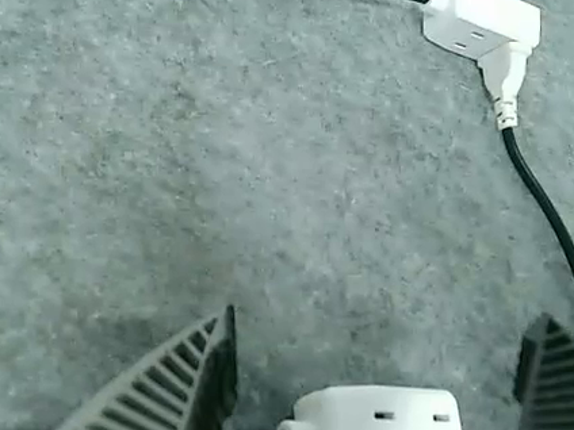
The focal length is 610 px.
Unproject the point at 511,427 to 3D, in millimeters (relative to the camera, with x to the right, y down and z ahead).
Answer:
(80, 76, 216)

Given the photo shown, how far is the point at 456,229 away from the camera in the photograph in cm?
24.6

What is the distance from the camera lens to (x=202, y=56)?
219 millimetres

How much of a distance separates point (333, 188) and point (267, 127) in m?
0.033

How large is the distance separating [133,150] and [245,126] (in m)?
0.043

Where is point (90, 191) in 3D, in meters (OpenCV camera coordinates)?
(-0.057, -0.007, 0.177)

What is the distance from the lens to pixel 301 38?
0.248 metres

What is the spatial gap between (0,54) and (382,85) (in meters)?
0.148

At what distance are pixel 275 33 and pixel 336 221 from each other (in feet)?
0.267

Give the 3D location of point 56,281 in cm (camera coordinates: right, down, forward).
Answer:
(-6.1, 1.8, 16.2)

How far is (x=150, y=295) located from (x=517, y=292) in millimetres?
153

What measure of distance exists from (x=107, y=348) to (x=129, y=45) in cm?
10.2

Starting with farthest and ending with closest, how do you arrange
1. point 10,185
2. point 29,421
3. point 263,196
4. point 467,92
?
point 467,92 > point 263,196 > point 10,185 > point 29,421

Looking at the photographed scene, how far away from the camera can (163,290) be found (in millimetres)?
175

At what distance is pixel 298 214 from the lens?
210 mm

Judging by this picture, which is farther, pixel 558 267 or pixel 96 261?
pixel 558 267

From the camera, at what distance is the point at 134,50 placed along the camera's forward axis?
0.205 m

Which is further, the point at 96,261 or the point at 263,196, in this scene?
the point at 263,196

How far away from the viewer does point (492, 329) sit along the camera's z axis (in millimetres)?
232

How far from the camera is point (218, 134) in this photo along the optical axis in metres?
0.208

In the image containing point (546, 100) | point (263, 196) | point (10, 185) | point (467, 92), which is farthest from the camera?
point (546, 100)

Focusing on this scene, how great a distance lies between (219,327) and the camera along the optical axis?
111 mm
